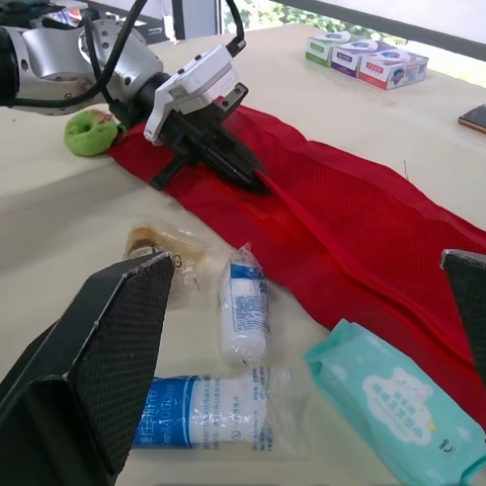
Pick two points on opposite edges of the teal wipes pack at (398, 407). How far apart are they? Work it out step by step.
Real span ≈ 4.6 cm
Endpoints: (365, 441), (428, 378)
Apparent span = √((428 - 365)² + (441 - 378)²) = 89 px
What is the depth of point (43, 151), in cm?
41.3
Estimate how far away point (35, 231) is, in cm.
32.2
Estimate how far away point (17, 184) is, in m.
0.367
